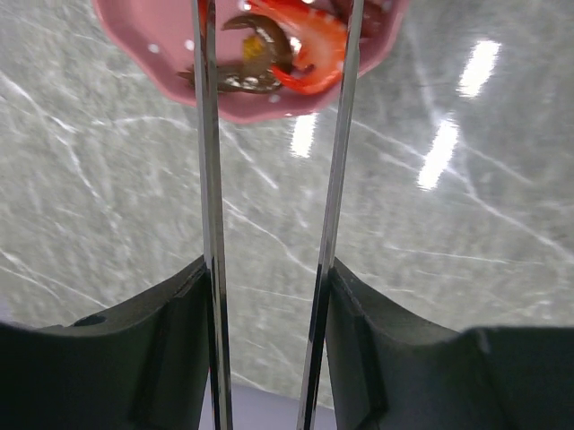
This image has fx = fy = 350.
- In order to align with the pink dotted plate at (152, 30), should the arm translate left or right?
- left
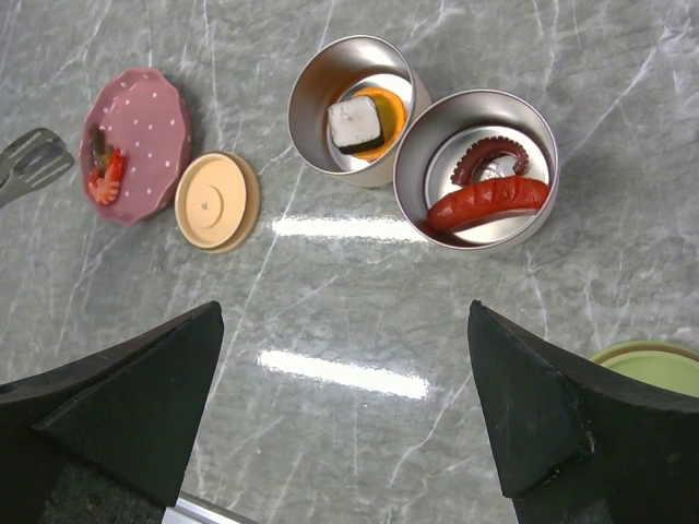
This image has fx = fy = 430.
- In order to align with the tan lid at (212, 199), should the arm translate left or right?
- left
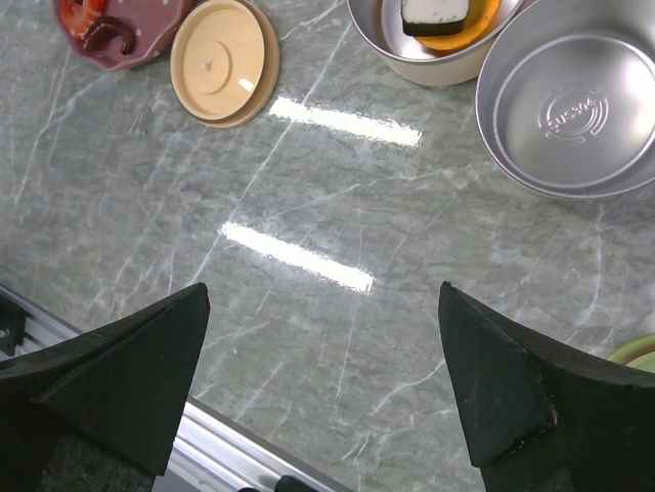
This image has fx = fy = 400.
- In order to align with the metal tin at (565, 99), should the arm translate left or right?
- right
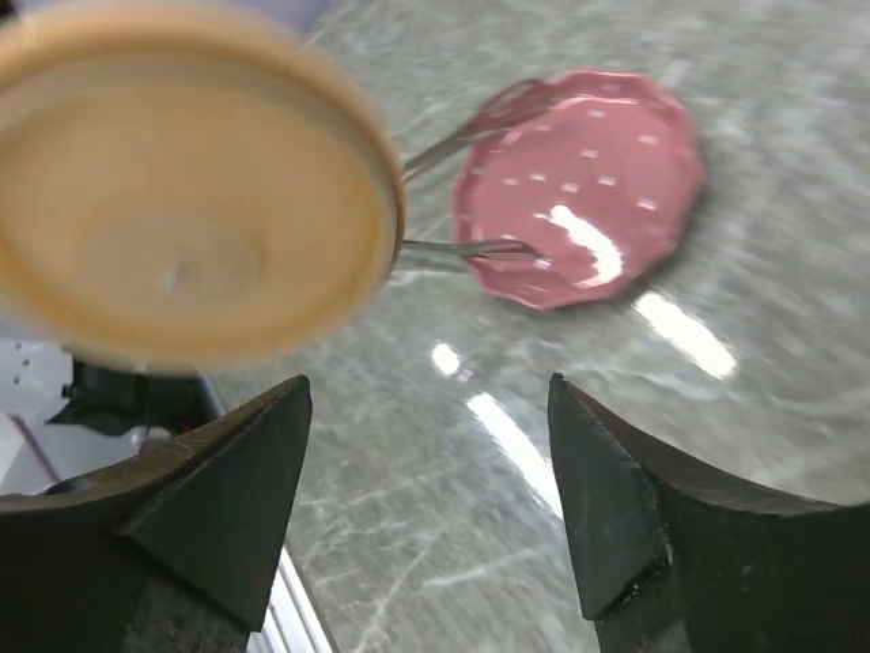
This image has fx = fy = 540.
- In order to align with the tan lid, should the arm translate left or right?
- left
